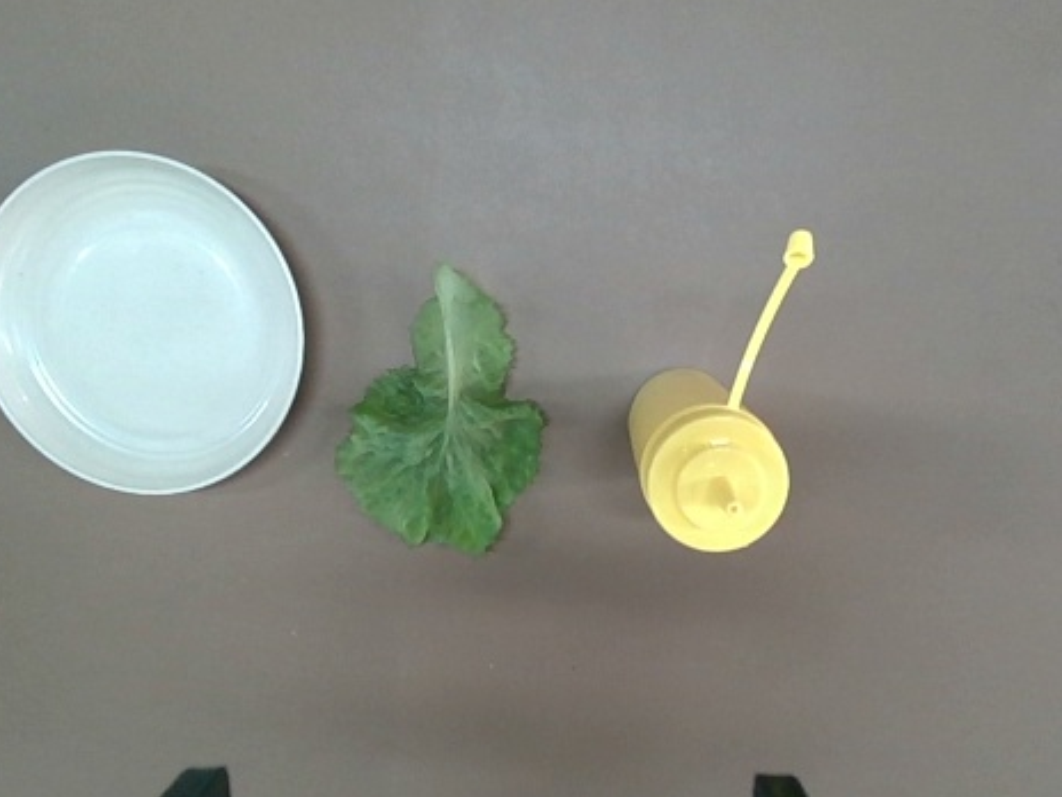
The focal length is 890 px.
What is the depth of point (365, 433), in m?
0.535
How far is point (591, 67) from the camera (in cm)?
50.1
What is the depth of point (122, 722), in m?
0.607
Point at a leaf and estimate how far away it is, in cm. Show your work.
Location: (440, 452)
Edge pixels: (390, 529), (508, 337)
Span in the image = √((508 − 390)² + (529 − 337)²) = 225 px
True span ≈ 14.1 cm
Depth = focal length × true span ÷ span in the image = 890 × 14.1 ÷ 225 = 55.8 cm
